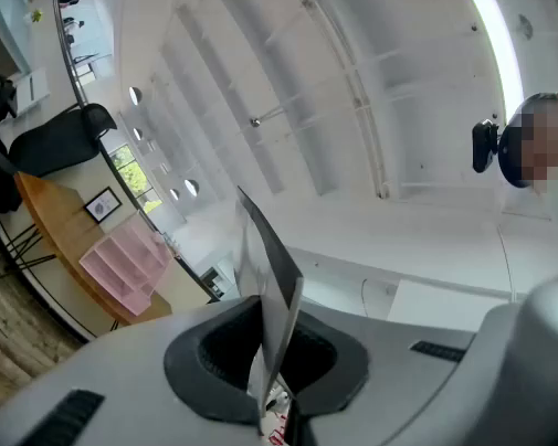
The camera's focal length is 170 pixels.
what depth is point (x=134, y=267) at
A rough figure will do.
495 mm.

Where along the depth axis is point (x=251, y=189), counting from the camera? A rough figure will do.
4702 mm.

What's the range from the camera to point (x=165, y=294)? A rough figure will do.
990 mm.

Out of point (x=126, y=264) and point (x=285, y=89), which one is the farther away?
Point (x=285, y=89).

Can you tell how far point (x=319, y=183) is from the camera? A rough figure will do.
3010 mm.

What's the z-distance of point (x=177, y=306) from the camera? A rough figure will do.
1048 mm.

